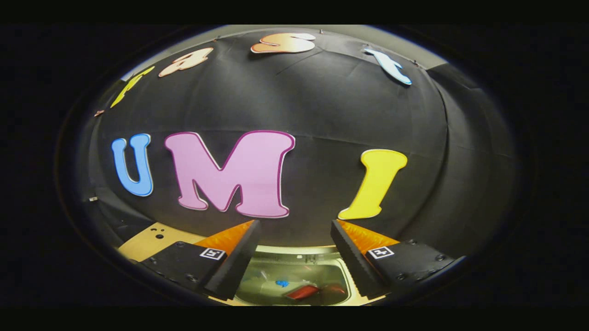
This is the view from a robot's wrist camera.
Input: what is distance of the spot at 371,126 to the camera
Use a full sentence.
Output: The distance from the camera to the spot at 371,126 is 13.1 in.
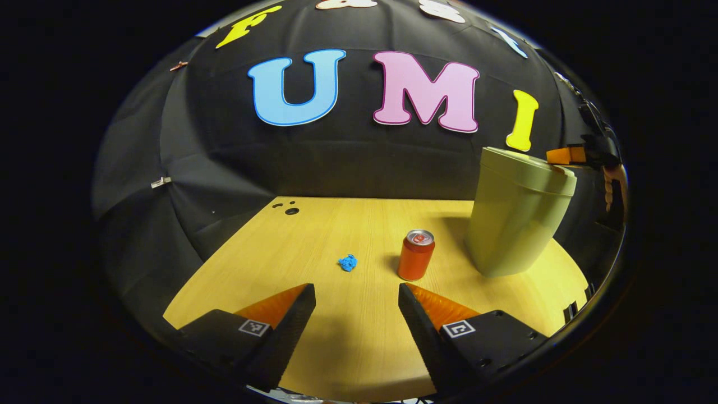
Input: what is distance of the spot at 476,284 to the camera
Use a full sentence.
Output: The distance from the camera to the spot at 476,284 is 11.8 in.
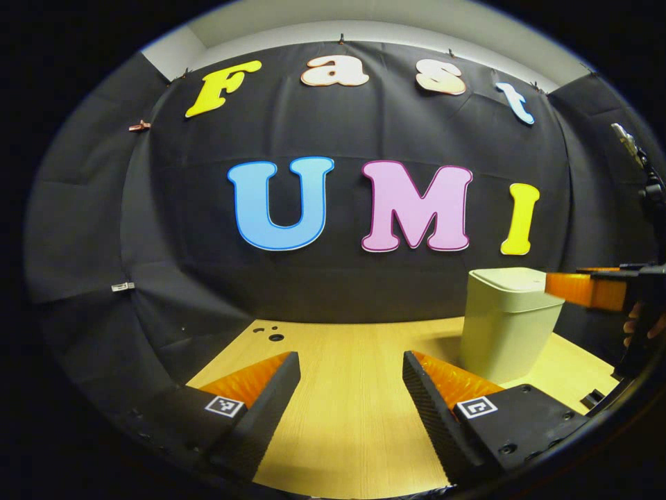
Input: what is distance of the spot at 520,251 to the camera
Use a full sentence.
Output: The distance from the camera to the spot at 520,251 is 24.2 in.
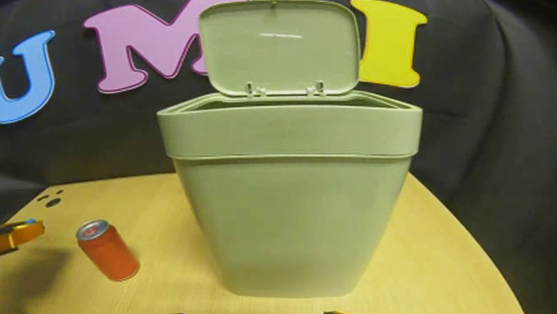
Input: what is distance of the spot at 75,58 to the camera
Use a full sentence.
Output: The distance from the camera to the spot at 75,58 is 16.9 in.
